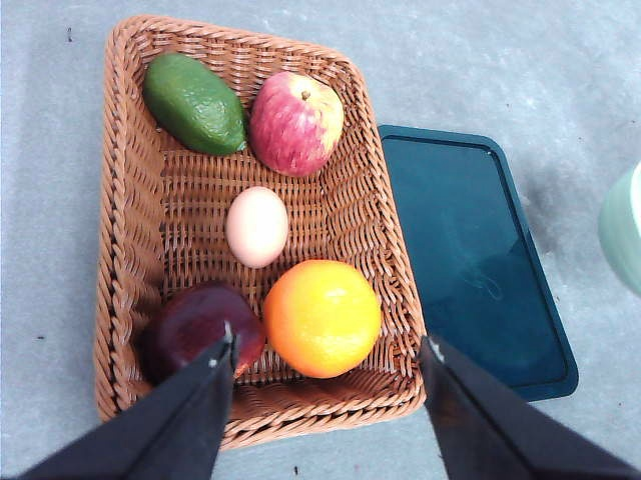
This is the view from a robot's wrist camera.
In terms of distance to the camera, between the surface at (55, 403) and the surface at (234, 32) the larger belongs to the surface at (234, 32).
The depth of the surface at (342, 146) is 15 in.
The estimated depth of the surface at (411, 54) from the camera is 21 in.
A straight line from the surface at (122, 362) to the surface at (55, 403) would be 3 in long.
